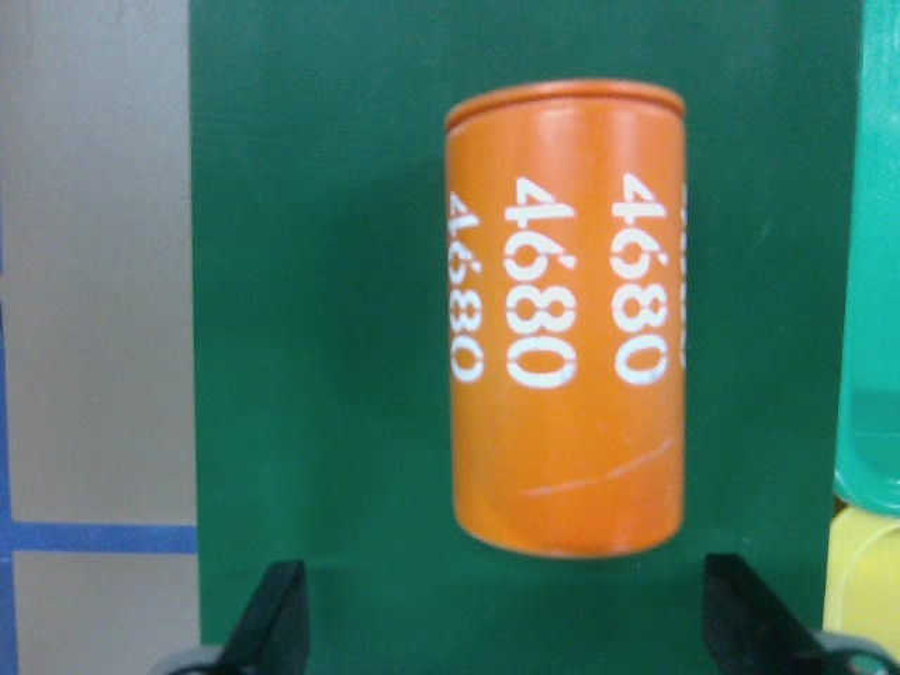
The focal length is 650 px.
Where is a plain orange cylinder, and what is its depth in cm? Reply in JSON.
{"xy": [567, 228], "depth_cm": 10.9}
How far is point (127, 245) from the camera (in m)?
0.212
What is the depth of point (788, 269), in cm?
15.0
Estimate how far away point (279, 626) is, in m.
0.123
